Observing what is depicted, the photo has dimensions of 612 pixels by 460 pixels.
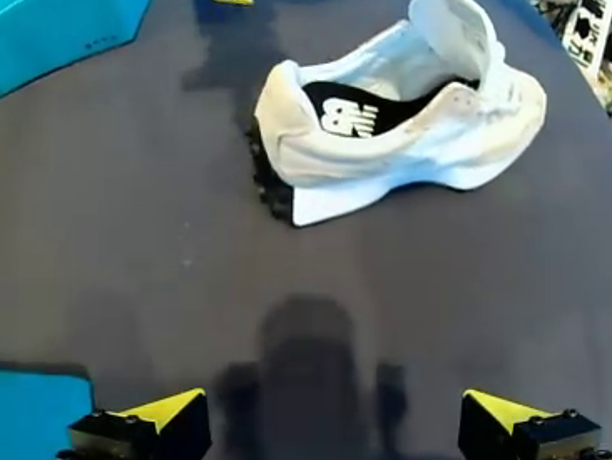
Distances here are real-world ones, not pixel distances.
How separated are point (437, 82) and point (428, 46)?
3.6 cm

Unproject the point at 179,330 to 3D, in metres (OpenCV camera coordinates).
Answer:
(-0.099, 0.075, 0.254)

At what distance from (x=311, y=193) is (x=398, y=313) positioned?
0.112m

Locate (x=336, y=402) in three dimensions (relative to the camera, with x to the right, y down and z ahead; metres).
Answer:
(0.021, 0.124, 0.234)

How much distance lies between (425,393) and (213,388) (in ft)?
0.524

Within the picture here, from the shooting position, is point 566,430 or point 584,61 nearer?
point 566,430

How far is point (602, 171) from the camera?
0.310 metres

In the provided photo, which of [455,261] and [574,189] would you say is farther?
[574,189]

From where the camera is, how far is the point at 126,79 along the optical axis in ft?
1.174

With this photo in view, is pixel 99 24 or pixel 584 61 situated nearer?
pixel 99 24

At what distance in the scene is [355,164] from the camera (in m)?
0.226

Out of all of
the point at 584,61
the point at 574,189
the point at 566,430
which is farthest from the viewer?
the point at 584,61

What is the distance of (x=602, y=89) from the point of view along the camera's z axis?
1.430 m

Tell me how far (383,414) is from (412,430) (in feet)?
0.087

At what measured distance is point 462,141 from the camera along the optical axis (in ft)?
0.792

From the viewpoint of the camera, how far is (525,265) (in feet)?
0.885

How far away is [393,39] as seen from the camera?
0.229m

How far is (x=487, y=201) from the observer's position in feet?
0.960

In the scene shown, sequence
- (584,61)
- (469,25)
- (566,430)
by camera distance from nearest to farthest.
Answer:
(566,430)
(469,25)
(584,61)

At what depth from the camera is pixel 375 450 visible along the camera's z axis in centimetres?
21.9

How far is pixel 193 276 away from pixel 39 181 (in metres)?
0.234

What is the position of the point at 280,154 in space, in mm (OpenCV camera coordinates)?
(-17, -48, 222)

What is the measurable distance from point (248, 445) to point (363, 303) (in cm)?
13.9
